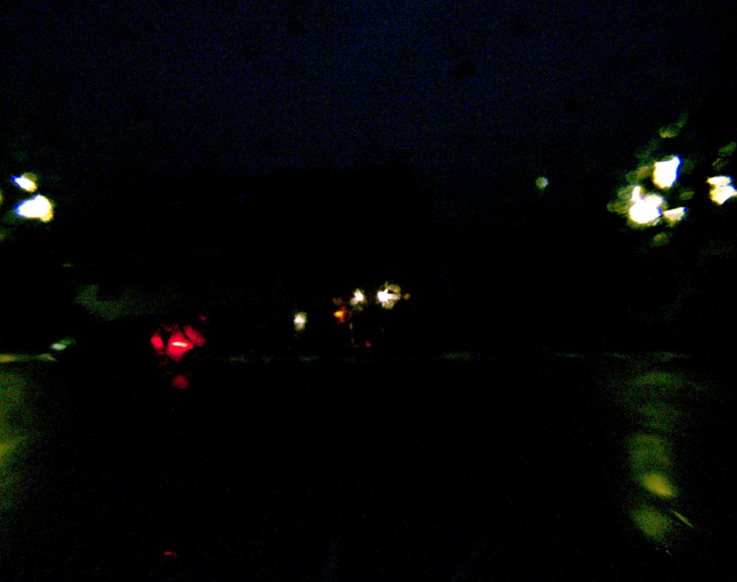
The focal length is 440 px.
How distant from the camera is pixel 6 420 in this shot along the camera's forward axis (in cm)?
636

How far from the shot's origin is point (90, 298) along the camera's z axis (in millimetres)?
19197

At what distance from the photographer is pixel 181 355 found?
40.8 ft

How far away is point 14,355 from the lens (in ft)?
54.4

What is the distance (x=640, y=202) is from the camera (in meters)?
29.3

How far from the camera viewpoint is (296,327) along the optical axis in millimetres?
19493

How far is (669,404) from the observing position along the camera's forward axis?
8705 mm

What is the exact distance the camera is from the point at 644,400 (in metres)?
9.06

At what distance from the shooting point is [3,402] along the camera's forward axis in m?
7.62

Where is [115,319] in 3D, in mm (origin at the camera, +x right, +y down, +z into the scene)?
(-11633, 1343, 19134)
